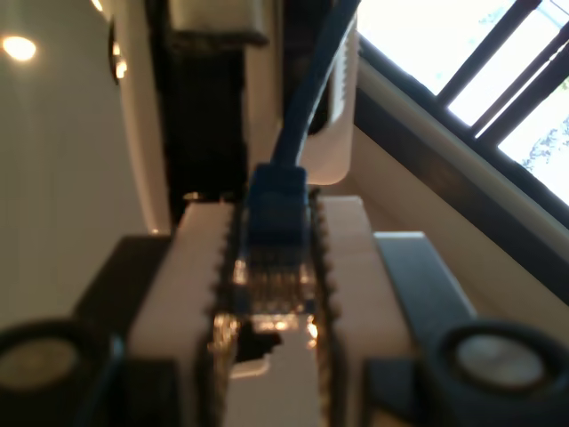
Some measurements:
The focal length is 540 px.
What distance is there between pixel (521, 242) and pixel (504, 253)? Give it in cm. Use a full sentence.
A straight line from pixel (521, 242) to pixel (504, 253) would be 7.5 cm long.
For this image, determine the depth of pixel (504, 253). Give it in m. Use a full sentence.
Seen from the camera, pixel (504, 253) lies at a depth of 2.122 m.
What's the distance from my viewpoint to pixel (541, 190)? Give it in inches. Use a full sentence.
In camera coordinates, pixel (541, 190) has a depth of 89.1 in.
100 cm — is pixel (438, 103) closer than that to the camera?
no
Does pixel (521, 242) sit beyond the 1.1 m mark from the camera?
yes
